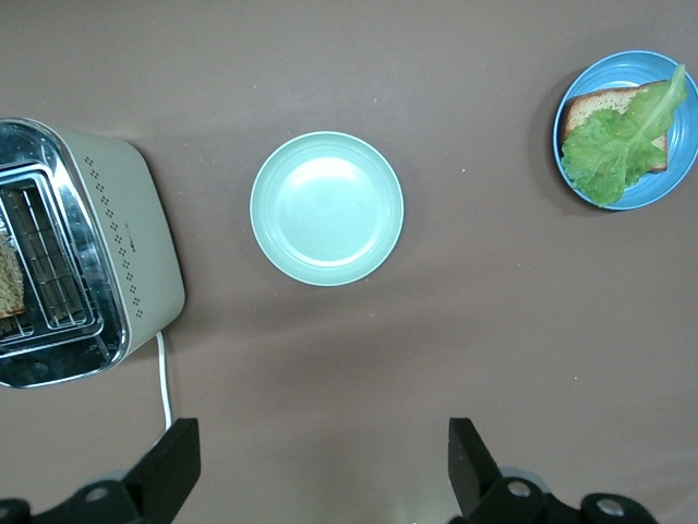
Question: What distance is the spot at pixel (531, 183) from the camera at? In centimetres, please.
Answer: 57.2 centimetres.

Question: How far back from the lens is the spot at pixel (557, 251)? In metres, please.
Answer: About 0.589 metres from the camera.

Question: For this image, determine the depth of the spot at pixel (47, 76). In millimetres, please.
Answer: Roughly 526 millimetres from the viewpoint.

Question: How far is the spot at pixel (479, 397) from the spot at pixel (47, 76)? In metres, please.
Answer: My estimate is 0.723 metres.

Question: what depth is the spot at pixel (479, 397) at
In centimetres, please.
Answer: Close to 62.4 centimetres.

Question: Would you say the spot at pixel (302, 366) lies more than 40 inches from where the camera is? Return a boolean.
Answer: False

